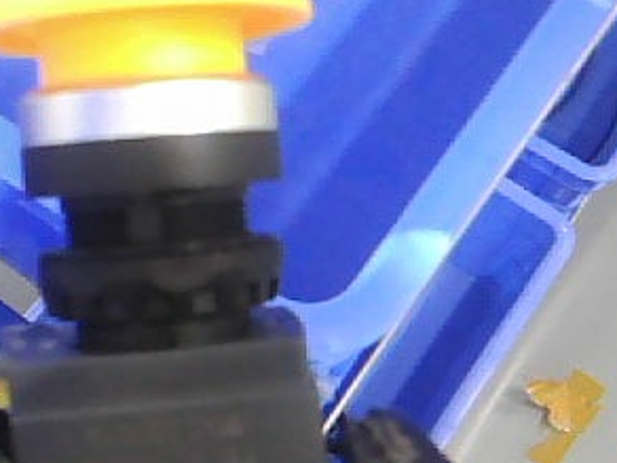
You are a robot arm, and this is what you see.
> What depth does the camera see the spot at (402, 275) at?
0.302 m
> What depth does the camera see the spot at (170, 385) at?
0.110 m
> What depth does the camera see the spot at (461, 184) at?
0.319 m
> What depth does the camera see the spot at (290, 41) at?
0.511 m
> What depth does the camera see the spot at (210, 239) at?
0.114 m
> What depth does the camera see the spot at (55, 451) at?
0.109 m
